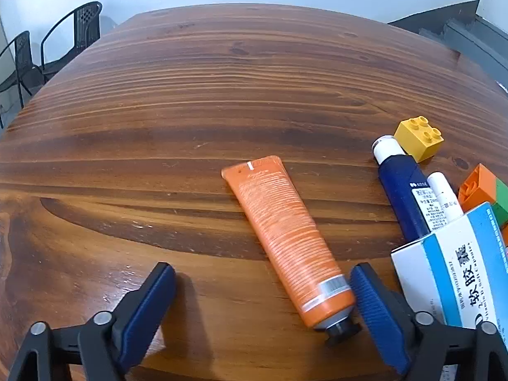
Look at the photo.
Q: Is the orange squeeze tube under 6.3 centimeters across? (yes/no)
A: Yes
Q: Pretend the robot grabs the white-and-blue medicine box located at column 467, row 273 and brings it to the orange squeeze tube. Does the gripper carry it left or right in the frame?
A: Left
